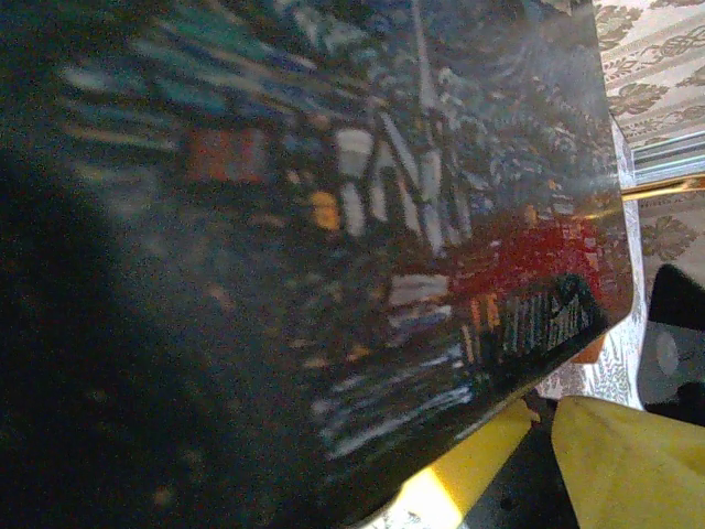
Give me the range from the camera to the spot at (x=392, y=380). 6.1 cm
How much more distant from the viewpoint is the spot at (x=630, y=32) than the spot at (x=652, y=439)? 36.4 cm
For the spot at (x=670, y=250) and the spot at (x=495, y=472), which is farther from the camera? the spot at (x=670, y=250)
What is the depth value of the spot at (x=650, y=101)? 53.1 cm
Camera distance of the spot at (x=633, y=107)? 54.2 cm
